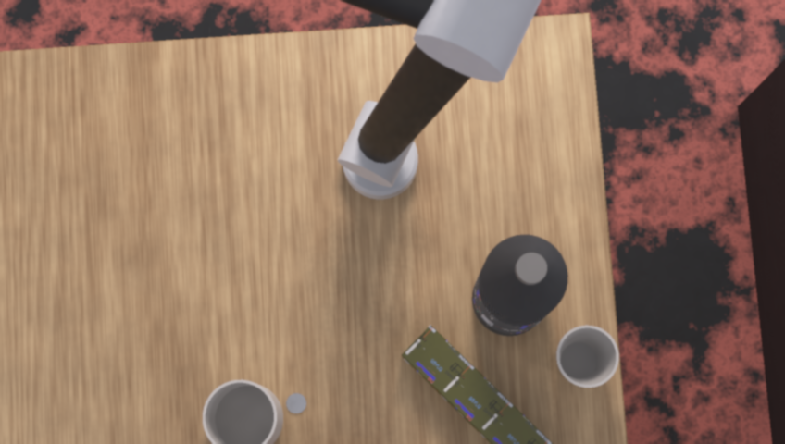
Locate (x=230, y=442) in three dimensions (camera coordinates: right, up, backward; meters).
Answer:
(-0.187, -0.256, -1.720)

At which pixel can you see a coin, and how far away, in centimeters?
(296, 403), 172.8 centimeters

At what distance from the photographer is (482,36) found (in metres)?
0.985

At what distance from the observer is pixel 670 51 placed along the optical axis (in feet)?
8.046

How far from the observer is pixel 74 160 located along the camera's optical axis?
177.4 cm

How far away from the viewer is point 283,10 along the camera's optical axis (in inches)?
97.14

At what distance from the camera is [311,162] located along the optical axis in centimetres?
177.2

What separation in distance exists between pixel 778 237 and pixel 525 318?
2.801 ft

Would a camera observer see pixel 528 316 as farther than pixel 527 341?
No

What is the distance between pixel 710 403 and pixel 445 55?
58.35 inches

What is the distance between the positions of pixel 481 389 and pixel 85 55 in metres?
0.624

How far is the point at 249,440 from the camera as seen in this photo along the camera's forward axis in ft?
5.642

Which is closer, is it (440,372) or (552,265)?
(552,265)

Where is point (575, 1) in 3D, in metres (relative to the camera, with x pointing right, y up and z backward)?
(0.304, 0.367, -2.466)

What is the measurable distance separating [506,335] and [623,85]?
83.7 centimetres

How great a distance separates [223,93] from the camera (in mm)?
1785

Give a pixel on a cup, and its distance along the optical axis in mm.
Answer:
(587, 356), 1731 mm

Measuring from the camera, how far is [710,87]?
96.18 inches
